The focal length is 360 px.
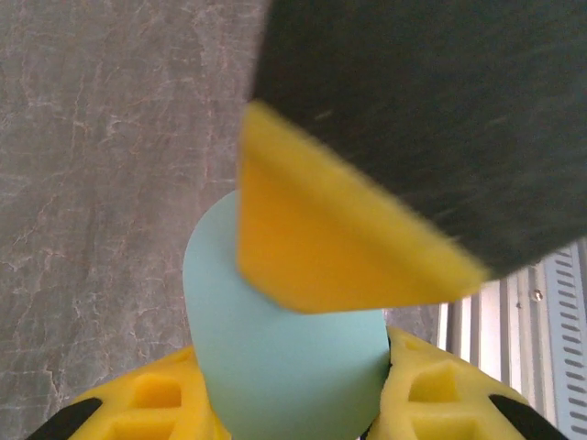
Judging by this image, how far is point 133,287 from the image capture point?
283mm

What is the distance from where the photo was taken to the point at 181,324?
279 millimetres

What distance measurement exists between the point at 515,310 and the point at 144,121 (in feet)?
1.30

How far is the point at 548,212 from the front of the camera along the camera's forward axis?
3.8cm

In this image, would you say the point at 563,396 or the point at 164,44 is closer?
the point at 563,396

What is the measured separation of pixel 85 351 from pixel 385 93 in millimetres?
293

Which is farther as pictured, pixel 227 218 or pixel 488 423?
pixel 227 218

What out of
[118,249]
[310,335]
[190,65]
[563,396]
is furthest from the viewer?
[190,65]

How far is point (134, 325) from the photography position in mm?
272

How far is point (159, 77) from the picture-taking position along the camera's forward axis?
1.207 feet

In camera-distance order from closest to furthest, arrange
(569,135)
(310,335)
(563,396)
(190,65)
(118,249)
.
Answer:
(569,135) → (310,335) → (118,249) → (563,396) → (190,65)

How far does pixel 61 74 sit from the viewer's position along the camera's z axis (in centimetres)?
34.8

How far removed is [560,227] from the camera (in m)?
0.04

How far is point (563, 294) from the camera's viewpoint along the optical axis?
35.6cm

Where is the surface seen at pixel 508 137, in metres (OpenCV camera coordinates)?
(0.022, -0.008, 0.036)

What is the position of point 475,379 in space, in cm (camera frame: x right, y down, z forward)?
(3.4, 2.9, 6.5)

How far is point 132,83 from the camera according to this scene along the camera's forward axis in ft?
1.18

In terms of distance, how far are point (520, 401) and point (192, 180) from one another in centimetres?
30.5

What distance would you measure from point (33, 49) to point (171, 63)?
131 millimetres

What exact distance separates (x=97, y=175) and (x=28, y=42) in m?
0.17

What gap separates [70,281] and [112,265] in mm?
32

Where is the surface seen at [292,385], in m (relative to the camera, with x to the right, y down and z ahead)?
(0.001, 0.033, 0.073)

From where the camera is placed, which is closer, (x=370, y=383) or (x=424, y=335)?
(x=370, y=383)
